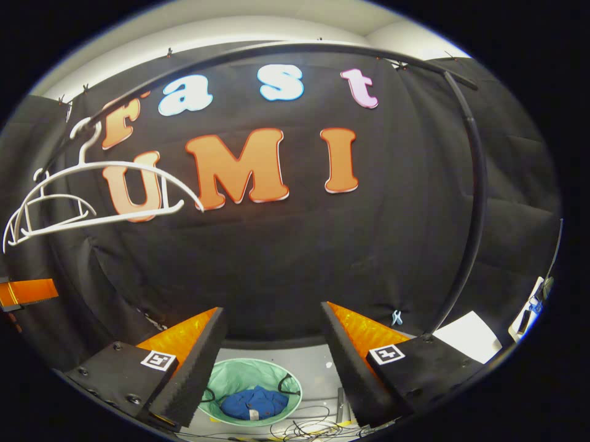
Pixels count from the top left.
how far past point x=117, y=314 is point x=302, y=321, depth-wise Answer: Just about 0.416 m.
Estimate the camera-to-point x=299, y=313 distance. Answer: 0.940 m.
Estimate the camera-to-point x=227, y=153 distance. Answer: It's 0.644 m away.
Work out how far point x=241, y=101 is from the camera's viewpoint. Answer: 0.616 m from the camera.
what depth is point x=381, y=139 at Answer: 0.758 m.
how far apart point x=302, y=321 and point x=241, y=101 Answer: It comes to 1.248 m.
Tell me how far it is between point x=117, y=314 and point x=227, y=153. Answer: Roughly 1.022 m.
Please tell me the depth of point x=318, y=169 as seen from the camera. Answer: Roughly 0.737 m from the viewpoint.
